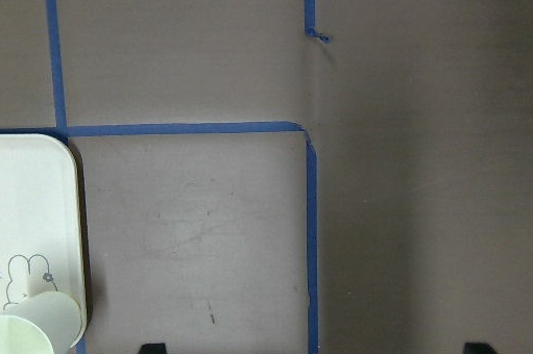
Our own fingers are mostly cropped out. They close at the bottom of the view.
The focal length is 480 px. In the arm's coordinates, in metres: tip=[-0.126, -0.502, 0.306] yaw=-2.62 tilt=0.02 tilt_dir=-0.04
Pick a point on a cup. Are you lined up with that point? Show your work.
Cup: pixel (16, 348)
Spot straight below the gripper: (303, 204)
Offset right in the picture ≈ -0.279 m
Offset up in the picture ≈ -0.133 m
Picture right, in the arm's axes = (cos(yaw), sin(yaw)) = (cos(-2.62), sin(-2.62)) = (-0.867, -0.498)
Picture up, in the arm's axes = (-sin(yaw), cos(yaw)) = (0.498, -0.867)
Move = offset right × picture right + offset up × picture up = -0.279 × (-0.867, -0.498) + (-0.133) × (0.498, -0.867) = (0.176, 0.254) m
New position = tip + move = (-0.126, -0.502) + (0.176, 0.254) = (0.050, -0.248) m
Distance to move = √(0.176² + 0.254²) = 0.309 m
Lined up (within 0.02 m)? 0.309 ≥ 0.02, so no
